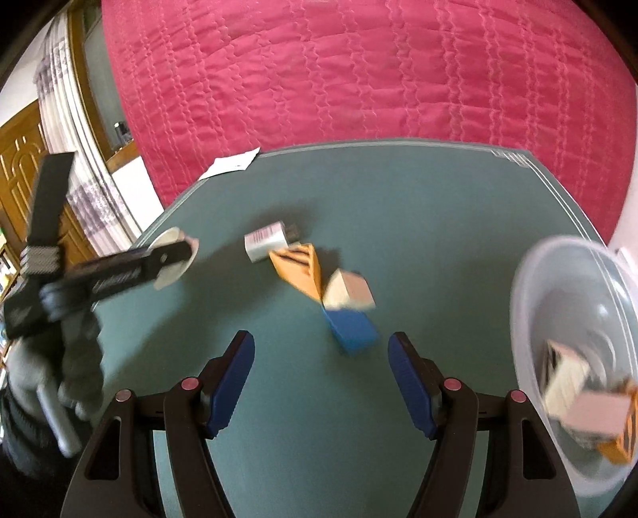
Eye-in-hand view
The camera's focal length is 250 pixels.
Pixel (471, 183) is how far from pixel (283, 260)? Report lengths in cm. Round it.
Answer: Around 28 centimetres, point to point.
Which is nearer in depth, pixel (283, 260) or pixel (294, 471)?
Answer: Pixel (294, 471) is closer to the camera.
Where along the depth axis is pixel (471, 183), counting from the camera? Report lengths in cm. Round it.
Answer: Somewhere near 28 centimetres.
Camera distance of pixel (378, 363)? Report lengths in cm. Round it.
Answer: 15 centimetres from the camera.
Check whether the distance from the camera to pixel (430, 139) exceeds 60 centimetres.
Answer: No.
From where this photo was taken, how far away is pixel (307, 326)? Report lengths in cm. Round it.
Answer: 19 centimetres from the camera.
